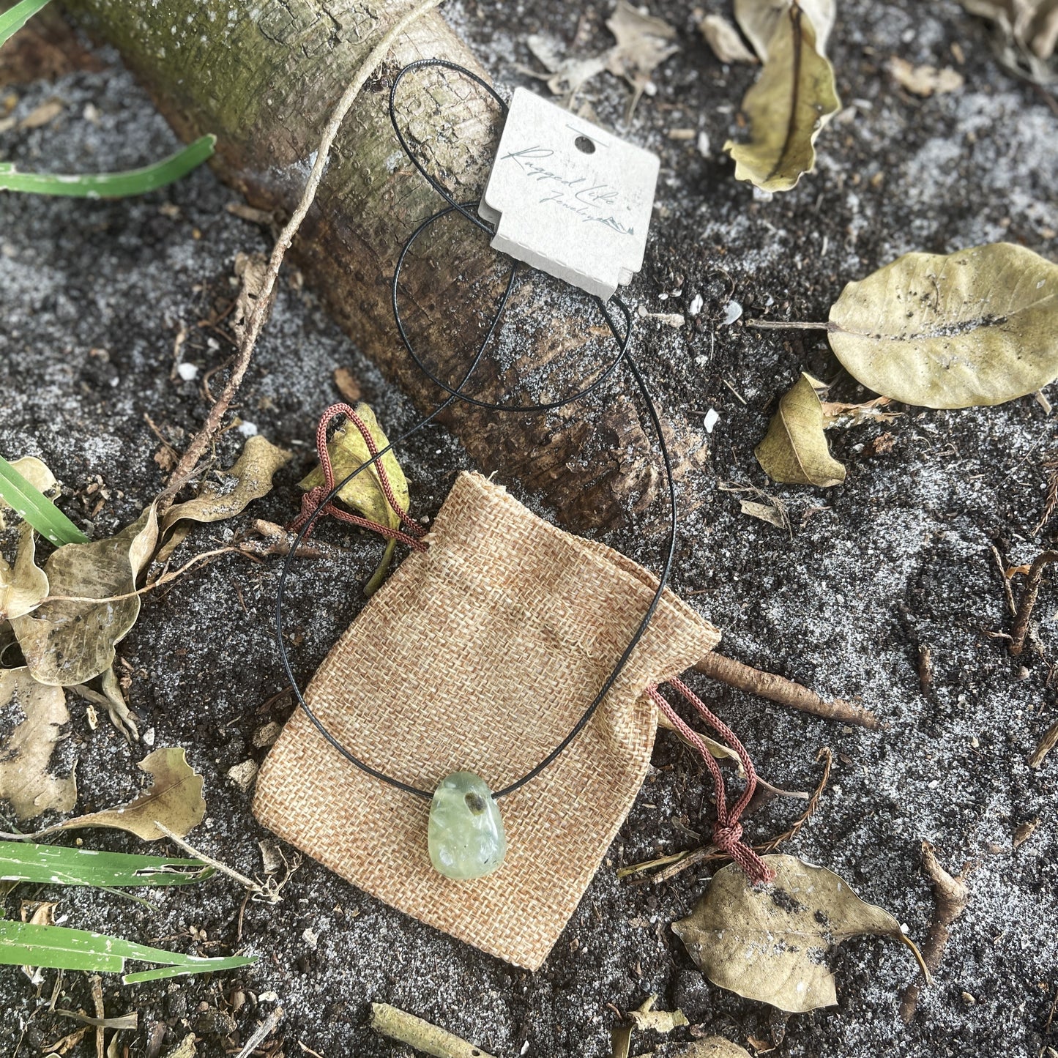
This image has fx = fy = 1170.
Of the surface at 829,317 and the green prehnite stone pendant located at 465,829, nearest the camera position is the green prehnite stone pendant located at 465,829.
The burlap drawstring pouch located at 482,714 lies at roughly 13.9in from the camera.
In this image, the depth of the black cord necklace located at 510,408 is roughly 14.7in.
Measured point to point, the black cord necklace located at 510,408 and the yellow-green fallen leaf located at 780,933 are 7.1in apart.
A string stretched from the green prehnite stone pendant located at 465,829 to the burlap drawstring pouch located at 482,714 would measure 1.4in.
In the real scene, the thin stick located at 714,851 and the surface at 866,242 are separated by 8.5in, point to point.
Weighing the surface at 183,261 against the yellow-green fallen leaf located at 780,933 for camera distance, the nearer is the yellow-green fallen leaf located at 780,933.
